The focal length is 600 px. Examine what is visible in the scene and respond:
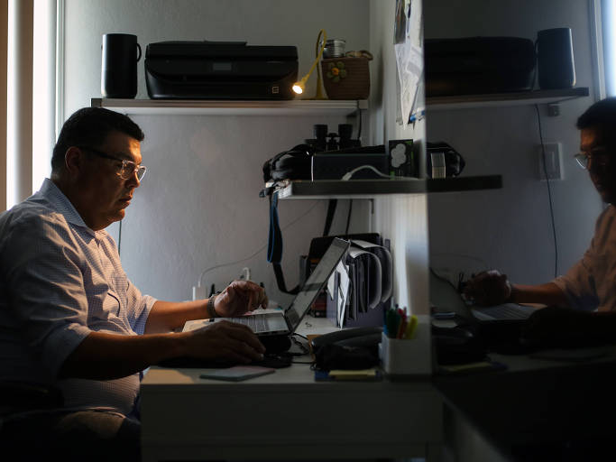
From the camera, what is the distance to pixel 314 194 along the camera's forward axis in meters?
1.37

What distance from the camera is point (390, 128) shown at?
1.91 m

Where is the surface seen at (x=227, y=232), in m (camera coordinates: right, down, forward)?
(-0.36, 0.01, 2.67)

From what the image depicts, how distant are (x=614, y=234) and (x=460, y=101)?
1.74ft

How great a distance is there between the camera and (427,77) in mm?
1230

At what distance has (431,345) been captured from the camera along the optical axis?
125 centimetres

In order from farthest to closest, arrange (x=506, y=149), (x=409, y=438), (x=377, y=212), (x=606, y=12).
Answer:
(x=377, y=212), (x=409, y=438), (x=506, y=149), (x=606, y=12)

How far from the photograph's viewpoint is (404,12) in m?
1.58

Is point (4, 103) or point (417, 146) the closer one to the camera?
point (417, 146)

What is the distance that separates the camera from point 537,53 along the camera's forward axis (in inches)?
35.0

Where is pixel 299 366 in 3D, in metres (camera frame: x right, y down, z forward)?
(-0.02, 0.31, 1.37)

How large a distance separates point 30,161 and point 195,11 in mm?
976

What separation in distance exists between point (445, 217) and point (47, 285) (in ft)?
2.99

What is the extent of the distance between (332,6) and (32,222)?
1755 millimetres

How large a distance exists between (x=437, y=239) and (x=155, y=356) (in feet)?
2.24

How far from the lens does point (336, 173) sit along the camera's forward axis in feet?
5.16

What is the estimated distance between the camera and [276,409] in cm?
121

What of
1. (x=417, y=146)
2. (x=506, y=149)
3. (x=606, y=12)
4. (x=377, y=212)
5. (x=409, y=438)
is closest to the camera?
(x=606, y=12)

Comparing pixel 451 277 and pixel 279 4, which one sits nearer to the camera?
pixel 451 277

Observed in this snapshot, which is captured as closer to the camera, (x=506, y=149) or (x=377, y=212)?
(x=506, y=149)

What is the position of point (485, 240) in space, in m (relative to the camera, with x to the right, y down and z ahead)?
(0.32, 0.02, 1.06)

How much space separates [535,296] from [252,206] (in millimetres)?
1846

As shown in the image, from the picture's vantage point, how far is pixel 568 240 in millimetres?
839
